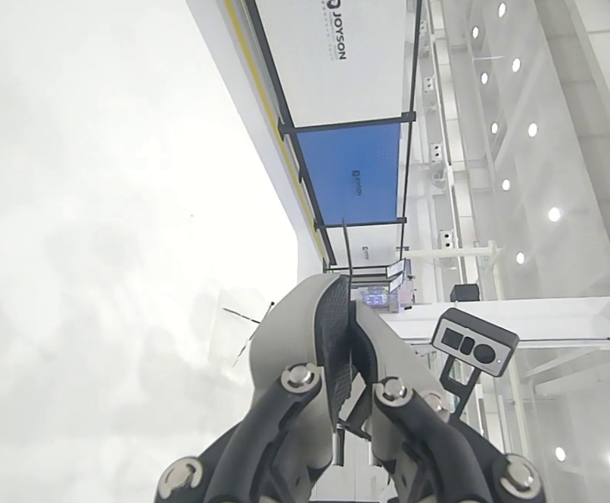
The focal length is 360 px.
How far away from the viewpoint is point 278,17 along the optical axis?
2.27 metres

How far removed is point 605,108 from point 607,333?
2460 millimetres

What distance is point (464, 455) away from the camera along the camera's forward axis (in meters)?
0.06

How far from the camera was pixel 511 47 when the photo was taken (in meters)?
5.16

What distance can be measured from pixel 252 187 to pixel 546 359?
5141 millimetres

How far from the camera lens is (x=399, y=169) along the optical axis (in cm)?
297.1

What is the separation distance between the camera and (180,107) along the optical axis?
0.39 meters

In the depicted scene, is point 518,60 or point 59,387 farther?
point 518,60

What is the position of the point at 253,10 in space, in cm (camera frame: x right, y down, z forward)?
(-27.4, -138.4, 226.0)

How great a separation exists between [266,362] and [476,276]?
555.2 centimetres

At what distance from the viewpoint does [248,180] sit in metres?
0.56

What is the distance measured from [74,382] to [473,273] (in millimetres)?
5488

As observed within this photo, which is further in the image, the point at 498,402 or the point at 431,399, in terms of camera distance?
the point at 498,402

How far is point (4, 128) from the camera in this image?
21.7cm

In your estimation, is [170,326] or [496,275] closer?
[170,326]

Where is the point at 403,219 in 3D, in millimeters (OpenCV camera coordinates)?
(1011, -312, 3419)

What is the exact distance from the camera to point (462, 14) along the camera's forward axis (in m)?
6.04

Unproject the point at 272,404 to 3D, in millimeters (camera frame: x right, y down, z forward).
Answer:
(-8, 37, 79)

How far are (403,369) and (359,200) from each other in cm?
330.3

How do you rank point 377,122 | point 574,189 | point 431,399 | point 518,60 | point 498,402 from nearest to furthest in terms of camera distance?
point 431,399, point 377,122, point 574,189, point 498,402, point 518,60

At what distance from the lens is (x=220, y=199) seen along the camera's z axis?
46.1 centimetres

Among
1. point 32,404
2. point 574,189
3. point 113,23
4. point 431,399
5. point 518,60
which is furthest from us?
point 518,60

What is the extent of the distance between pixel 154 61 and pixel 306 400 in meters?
0.37
